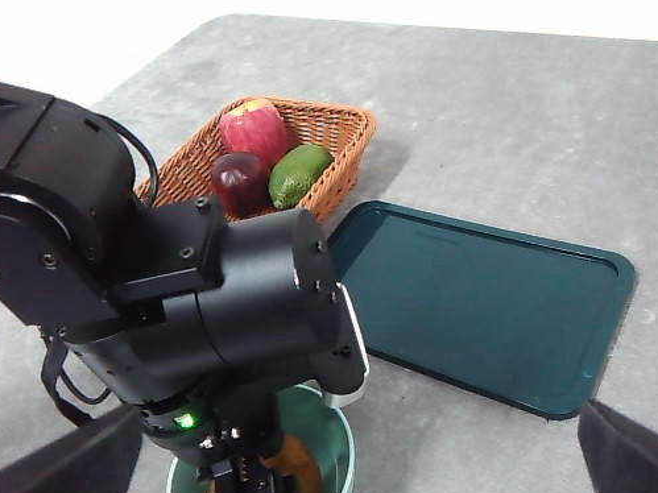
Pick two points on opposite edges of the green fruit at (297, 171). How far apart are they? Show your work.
Actual size ≈ 7.6 cm
Edges: (271, 201), (320, 146)
Size in the image = √((320 - 271)² + (201 - 146)²) = 74 px
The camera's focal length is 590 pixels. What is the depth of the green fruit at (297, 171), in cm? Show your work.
Depth = focal length · actual size / size in the image = 590 · 7.6 / 74 = 60.6 cm
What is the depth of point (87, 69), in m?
0.951
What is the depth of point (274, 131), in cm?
61.7
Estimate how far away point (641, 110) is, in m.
0.618
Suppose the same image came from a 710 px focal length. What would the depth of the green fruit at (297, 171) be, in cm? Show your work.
Depth = focal length · actual size / size in the image = 710 · 7.6 / 74 = 72.9 cm
